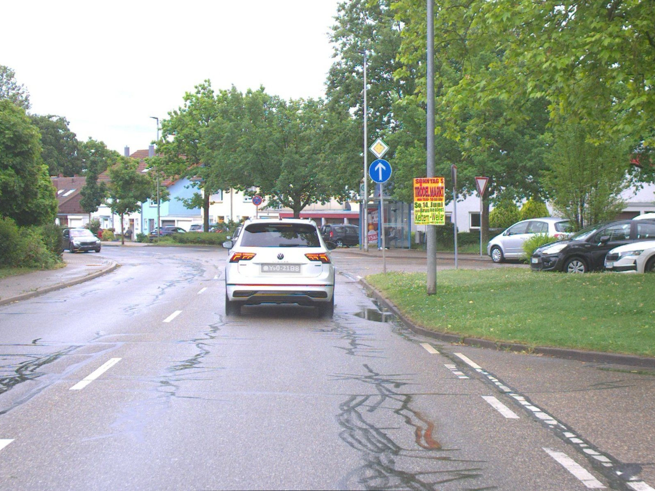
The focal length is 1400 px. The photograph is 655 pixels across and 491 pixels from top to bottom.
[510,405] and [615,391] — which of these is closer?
[510,405]

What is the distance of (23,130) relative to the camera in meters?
39.8

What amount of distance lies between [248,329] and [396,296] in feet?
24.1

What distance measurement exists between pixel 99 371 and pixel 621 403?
5.56 m

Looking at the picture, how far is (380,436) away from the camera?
1038cm

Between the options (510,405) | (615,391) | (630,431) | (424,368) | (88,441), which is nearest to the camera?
(88,441)

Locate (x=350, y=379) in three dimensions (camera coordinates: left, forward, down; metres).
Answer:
(-0.24, 14.32, 1.35)

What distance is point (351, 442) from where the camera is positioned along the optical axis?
1013cm

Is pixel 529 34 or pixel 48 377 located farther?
pixel 529 34

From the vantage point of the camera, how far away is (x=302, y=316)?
23.8 meters

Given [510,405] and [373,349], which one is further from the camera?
[373,349]

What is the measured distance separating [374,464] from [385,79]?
2351 inches

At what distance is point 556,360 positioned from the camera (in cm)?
1670

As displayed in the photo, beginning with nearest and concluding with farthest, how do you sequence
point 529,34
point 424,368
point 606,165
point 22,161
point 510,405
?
point 510,405 → point 424,368 → point 529,34 → point 606,165 → point 22,161

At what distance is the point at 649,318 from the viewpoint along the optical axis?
18.5 metres

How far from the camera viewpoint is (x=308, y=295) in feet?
72.9

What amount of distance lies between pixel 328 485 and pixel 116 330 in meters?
12.1

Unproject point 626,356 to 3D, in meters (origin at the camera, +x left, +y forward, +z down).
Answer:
(-3.43, 16.15, 1.26)

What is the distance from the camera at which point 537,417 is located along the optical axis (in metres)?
11.6

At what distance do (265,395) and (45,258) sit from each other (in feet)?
113

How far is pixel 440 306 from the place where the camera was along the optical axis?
23690 mm

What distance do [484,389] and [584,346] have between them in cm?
339

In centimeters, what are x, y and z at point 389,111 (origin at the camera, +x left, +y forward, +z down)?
(-291, 6543, -619)
